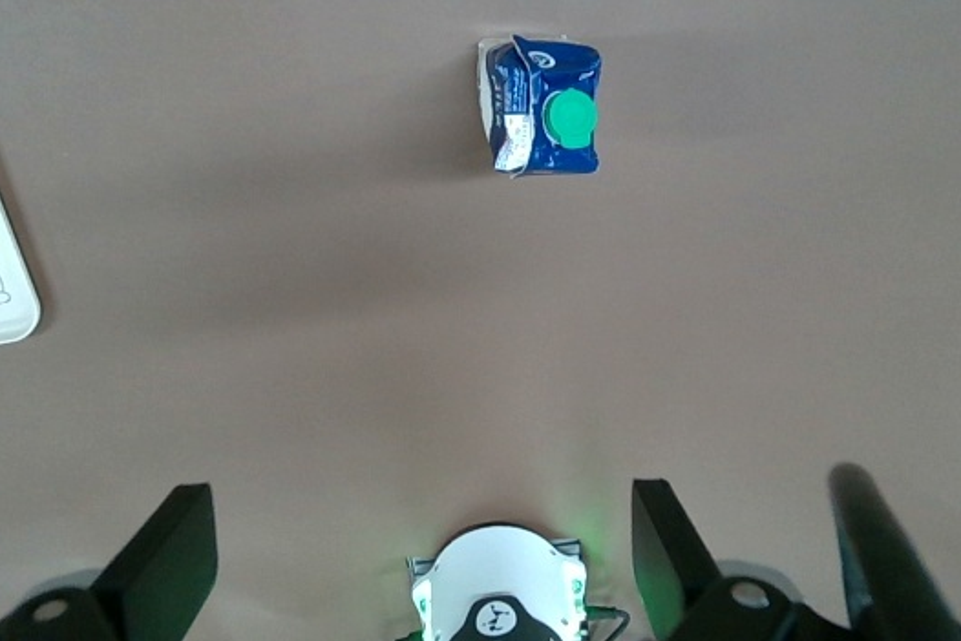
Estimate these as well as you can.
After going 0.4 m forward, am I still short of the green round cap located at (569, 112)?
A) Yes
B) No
B
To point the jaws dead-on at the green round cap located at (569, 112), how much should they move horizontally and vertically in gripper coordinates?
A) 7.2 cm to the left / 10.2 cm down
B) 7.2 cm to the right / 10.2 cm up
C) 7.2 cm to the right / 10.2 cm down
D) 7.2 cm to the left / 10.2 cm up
B
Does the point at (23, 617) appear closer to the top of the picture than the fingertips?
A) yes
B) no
B
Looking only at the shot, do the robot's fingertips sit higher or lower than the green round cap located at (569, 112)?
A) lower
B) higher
A
